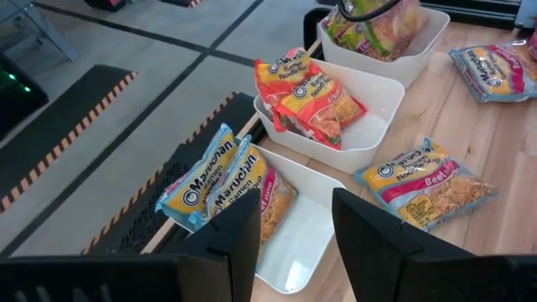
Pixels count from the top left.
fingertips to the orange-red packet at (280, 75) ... 332 millimetres
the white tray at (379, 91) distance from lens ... 430 millimetres
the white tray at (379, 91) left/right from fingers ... Right by 161 millimetres
